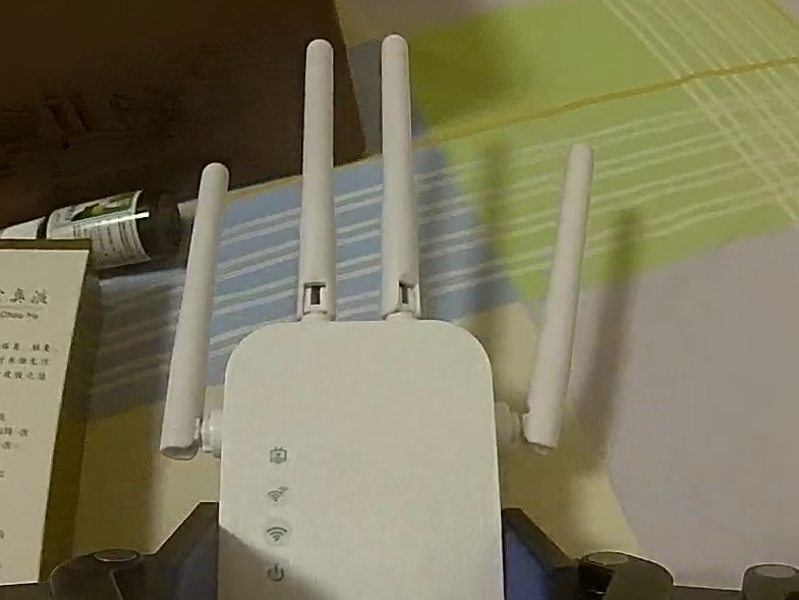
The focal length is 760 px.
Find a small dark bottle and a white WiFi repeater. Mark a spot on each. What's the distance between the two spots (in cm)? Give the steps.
Small dark bottle: at (119, 228), depth ≈ 23.8 cm
White WiFi repeater: at (363, 453), depth ≈ 13.6 cm
Offset across the image ≈ 9.8 cm
Depth offset = 23.8 - 13.6 = 10.2 cm
Straight-line distance = √(offset across the image² + depth offset²) = √(9.8² + 10.2²) = 14.1 cm
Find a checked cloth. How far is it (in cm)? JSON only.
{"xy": [771, 348], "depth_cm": 19.9}
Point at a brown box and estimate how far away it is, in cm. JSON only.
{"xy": [5, 45], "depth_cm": 20.0}
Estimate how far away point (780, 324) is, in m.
0.203
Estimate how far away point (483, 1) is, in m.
0.309
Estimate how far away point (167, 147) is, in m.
0.247
